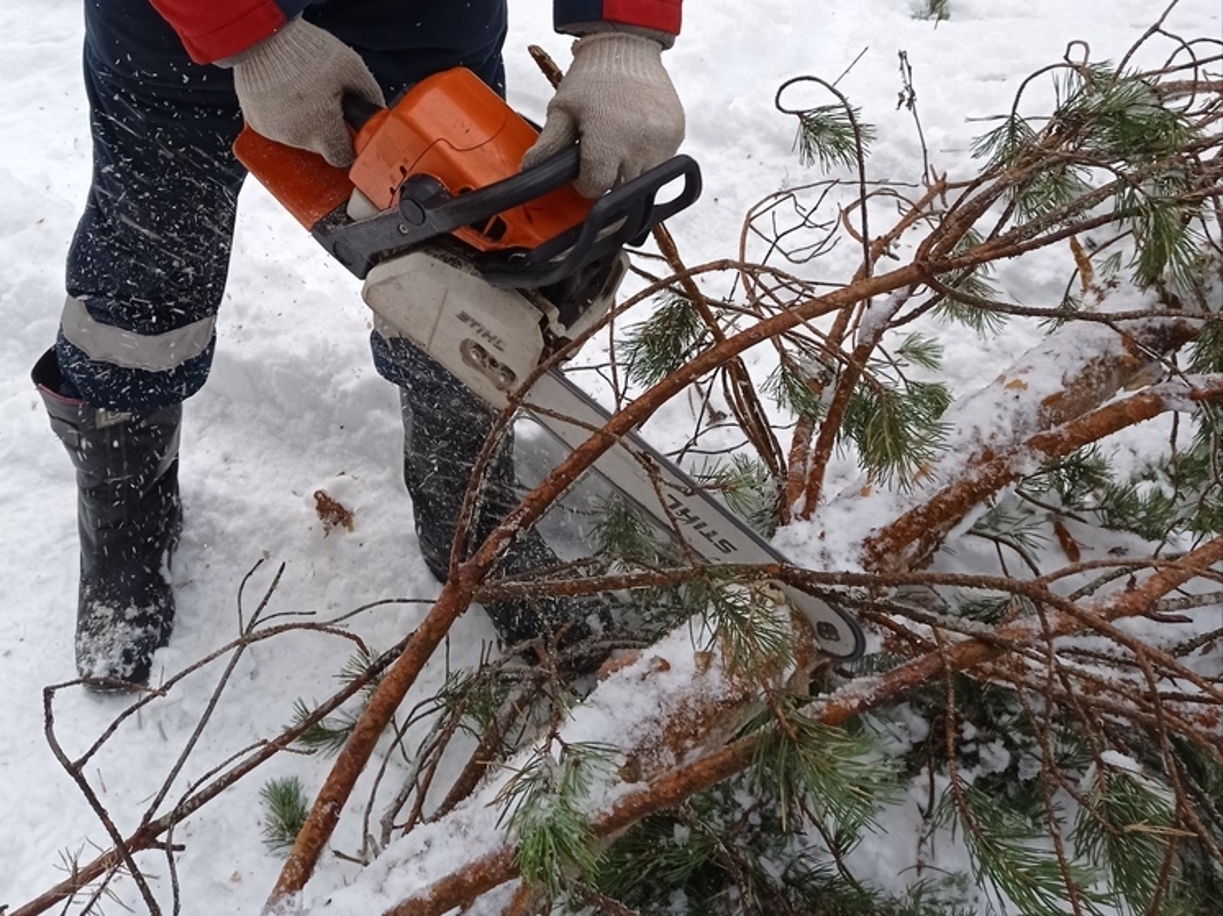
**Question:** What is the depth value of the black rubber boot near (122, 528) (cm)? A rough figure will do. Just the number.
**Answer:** 139

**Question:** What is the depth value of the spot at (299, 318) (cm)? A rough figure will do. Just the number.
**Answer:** 176

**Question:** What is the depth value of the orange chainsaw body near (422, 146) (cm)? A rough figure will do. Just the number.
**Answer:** 98

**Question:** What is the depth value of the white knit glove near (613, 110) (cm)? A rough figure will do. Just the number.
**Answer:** 99

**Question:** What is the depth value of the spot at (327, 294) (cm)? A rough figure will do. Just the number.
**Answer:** 183

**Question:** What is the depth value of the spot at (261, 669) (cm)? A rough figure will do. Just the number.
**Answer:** 142

